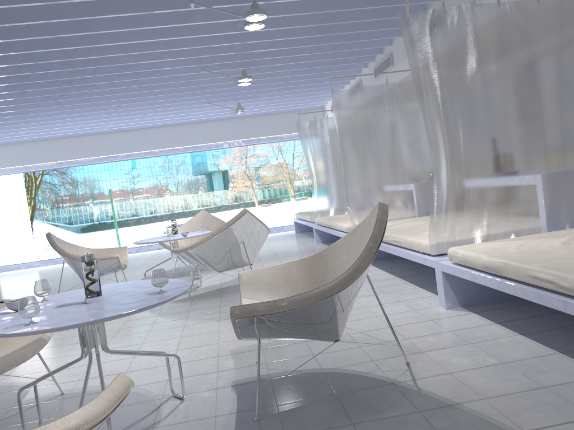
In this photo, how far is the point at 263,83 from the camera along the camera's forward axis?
24.0 ft

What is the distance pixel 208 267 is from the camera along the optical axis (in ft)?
14.8

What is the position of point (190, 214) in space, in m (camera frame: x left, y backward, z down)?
(2.28, -11.79, -0.01)

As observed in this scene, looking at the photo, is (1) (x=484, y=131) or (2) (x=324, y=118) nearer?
(1) (x=484, y=131)

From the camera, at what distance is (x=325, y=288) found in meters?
1.84

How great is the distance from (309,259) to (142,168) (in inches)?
383

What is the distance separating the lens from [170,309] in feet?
13.8

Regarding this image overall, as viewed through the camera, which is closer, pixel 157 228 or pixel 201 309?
pixel 201 309

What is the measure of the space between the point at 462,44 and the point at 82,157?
8.38m

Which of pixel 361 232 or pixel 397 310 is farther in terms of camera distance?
pixel 397 310

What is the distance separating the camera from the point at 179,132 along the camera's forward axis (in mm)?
9958

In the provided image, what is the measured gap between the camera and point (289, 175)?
12.0 meters

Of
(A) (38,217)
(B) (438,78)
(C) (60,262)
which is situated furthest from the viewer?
(A) (38,217)

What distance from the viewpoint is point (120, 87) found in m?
6.40

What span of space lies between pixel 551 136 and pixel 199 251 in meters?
2.85

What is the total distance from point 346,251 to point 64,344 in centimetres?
227

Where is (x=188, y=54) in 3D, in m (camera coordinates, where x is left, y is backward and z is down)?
(1.08, -5.47, -1.77)

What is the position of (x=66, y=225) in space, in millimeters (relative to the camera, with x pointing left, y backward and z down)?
(5065, -11443, 239)

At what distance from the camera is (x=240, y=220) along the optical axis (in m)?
4.31

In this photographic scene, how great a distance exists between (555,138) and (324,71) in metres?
4.31

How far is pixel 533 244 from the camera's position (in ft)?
8.60

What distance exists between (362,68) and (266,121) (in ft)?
11.1

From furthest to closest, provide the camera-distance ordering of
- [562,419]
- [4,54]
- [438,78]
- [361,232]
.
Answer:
[4,54] > [438,78] > [361,232] > [562,419]
